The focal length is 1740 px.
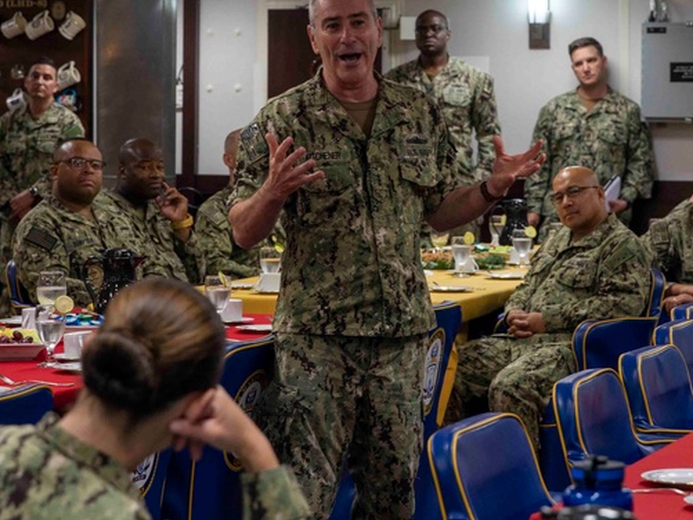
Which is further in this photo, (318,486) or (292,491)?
(318,486)

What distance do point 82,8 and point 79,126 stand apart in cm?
184

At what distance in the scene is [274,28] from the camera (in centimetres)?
1357

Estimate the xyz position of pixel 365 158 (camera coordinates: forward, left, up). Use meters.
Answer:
(4.61, -0.05, 0.27)

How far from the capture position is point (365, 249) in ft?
15.0

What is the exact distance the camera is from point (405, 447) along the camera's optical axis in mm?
4610

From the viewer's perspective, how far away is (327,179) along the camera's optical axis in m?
4.59

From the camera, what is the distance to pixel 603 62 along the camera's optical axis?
12714 millimetres

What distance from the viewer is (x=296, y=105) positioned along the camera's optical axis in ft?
15.2

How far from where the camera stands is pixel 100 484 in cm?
217

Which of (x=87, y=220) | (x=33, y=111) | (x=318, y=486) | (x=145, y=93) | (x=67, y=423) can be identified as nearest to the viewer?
(x=67, y=423)

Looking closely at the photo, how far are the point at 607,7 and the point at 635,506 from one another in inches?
402

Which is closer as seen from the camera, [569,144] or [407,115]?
[407,115]

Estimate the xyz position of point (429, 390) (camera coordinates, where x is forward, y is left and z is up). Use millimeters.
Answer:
(5701, -273, -429)

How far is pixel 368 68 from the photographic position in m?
4.63

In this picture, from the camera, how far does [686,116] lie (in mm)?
12653

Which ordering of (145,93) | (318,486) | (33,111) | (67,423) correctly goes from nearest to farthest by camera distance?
1. (67,423)
2. (318,486)
3. (145,93)
4. (33,111)

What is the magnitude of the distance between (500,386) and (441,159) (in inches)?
82.8

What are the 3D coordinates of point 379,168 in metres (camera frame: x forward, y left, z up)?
(4.59, -0.09, 0.24)

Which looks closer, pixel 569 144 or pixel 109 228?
pixel 109 228

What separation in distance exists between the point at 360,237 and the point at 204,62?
9445 mm

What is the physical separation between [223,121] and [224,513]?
910cm

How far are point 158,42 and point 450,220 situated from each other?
19.5ft
